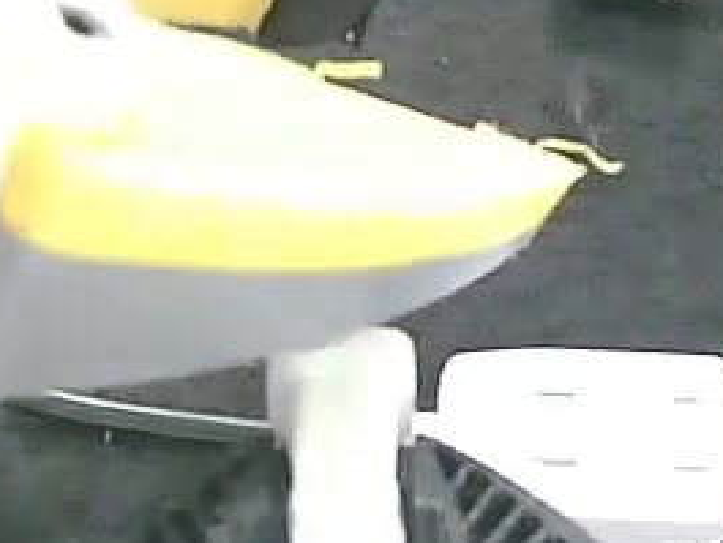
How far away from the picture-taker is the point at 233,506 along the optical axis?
109 mm

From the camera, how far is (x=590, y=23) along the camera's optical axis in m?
0.269

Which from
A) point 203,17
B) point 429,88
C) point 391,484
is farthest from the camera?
point 429,88

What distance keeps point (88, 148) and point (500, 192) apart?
4.4 centimetres

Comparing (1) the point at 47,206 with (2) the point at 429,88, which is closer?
(1) the point at 47,206

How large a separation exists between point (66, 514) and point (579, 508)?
0.084m

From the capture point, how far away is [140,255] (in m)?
0.094

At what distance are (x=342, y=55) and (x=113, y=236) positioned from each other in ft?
0.568

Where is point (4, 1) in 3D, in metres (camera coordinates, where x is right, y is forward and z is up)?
(-0.024, 0.087, 0.018)

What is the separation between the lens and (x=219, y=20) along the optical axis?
14.8cm

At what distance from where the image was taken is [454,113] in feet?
0.833

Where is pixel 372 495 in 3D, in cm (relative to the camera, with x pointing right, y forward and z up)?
(0.1, 11.5, -2.1)

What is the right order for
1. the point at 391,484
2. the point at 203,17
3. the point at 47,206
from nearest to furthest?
the point at 47,206, the point at 391,484, the point at 203,17

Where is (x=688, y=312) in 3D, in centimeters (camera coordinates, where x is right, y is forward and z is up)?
(6.2, 23.3, -0.8)

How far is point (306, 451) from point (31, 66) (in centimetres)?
4.6

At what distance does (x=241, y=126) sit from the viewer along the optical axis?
0.104 m

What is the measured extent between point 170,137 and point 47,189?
12 mm

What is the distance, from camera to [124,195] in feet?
0.299

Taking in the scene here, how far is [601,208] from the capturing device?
9.61 inches

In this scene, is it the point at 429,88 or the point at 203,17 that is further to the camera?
the point at 429,88

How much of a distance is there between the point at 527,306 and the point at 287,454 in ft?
0.392

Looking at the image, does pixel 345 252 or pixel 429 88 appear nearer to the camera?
pixel 345 252

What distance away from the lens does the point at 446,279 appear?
11.6 centimetres
